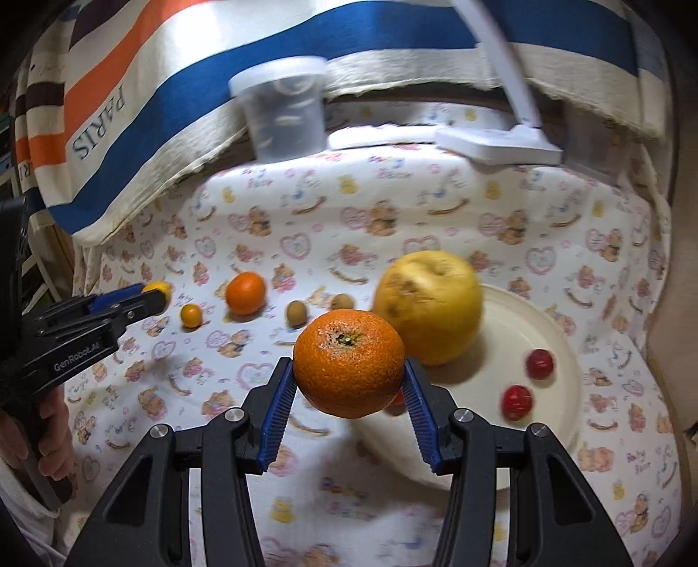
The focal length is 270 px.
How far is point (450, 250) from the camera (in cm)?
24.8
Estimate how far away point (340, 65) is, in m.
0.206
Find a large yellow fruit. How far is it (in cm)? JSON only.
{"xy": [430, 294], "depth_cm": 16.5}
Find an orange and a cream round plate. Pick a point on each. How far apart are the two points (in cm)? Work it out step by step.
Orange: pixel (347, 357), depth ~ 10.0 cm
Cream round plate: pixel (514, 327), depth ~ 21.5 cm
Gap in the image plane ~ 15.6 cm
Depth gap = 21.5 - 10.0 = 11.5 cm
Distance = sqrt(gap in the image plane**2 + depth gap**2) = sqrt(15.6**2 + 11.5**2) = 19.4 cm
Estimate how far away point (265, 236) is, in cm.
28.3
